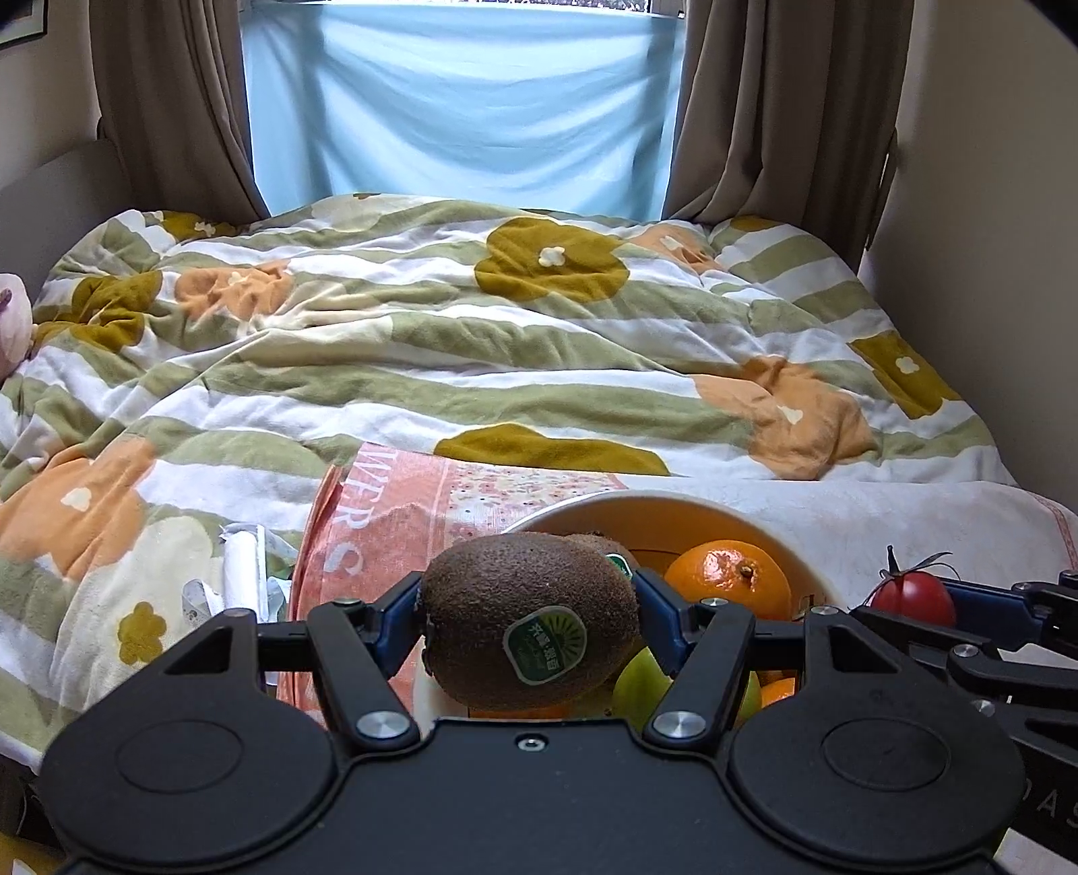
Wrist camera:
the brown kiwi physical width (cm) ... 5.4
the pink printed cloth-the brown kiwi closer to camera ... brown kiwi
